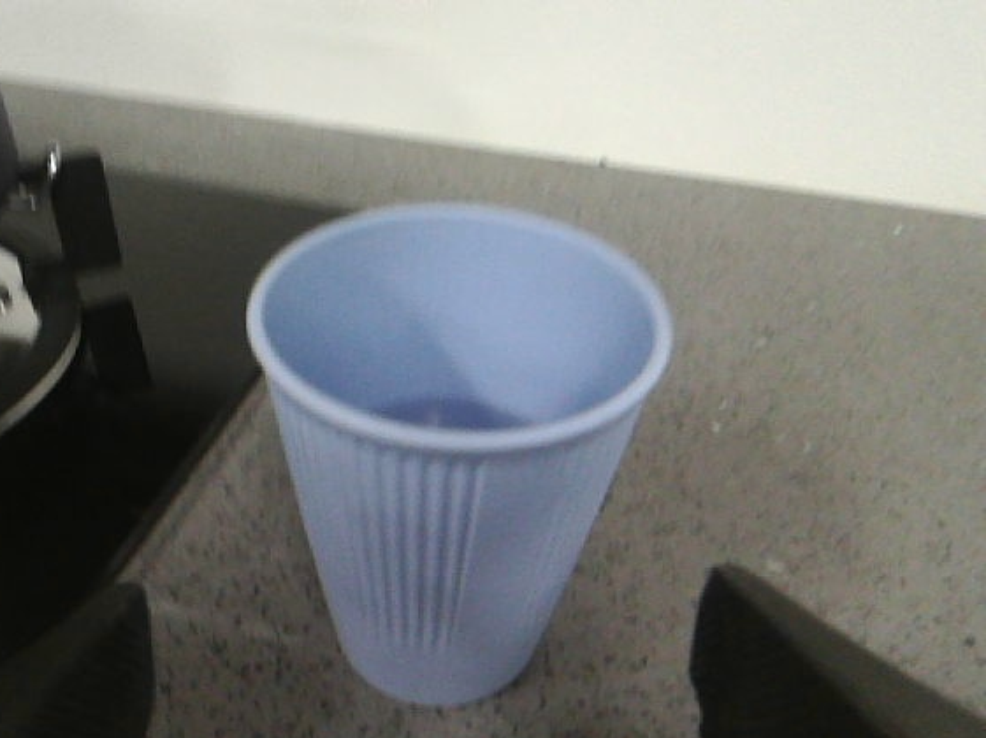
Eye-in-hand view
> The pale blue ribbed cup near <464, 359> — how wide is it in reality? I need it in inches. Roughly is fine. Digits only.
3
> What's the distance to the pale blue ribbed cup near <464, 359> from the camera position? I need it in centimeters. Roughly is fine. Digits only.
22
